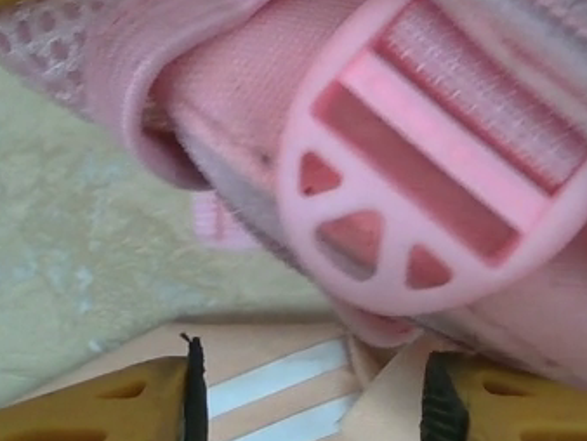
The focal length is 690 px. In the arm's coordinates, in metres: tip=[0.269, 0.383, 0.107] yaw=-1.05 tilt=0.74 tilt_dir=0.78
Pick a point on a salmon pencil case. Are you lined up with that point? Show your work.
Salmon pencil case: pixel (280, 396)
Where the gripper would land, going straight down: (396, 348)
Error right in the image ≈ -0.032 m
Error up in the image ≈ -0.013 m
Image right, in the arm's axes = (cos(yaw), sin(yaw)) = (cos(-1.05), sin(-1.05)) = (0.498, -0.867)
Image up, in the arm's axes = (-sin(yaw), cos(yaw)) = (0.867, 0.498)
Move = error right × image right + error up × image up = -0.032 × (0.498, -0.867) + (-0.013) × (0.867, 0.498) = (-0.027, 0.021) m
Target = tip + move = (0.269, 0.383) + (-0.027, 0.021) = (0.242, 0.404) m
Distance to move = √((-0.027)² + 0.021²) = 0.034 m
Lined up (within 0.02 m)? 0.034 ≥ 0.02, so no
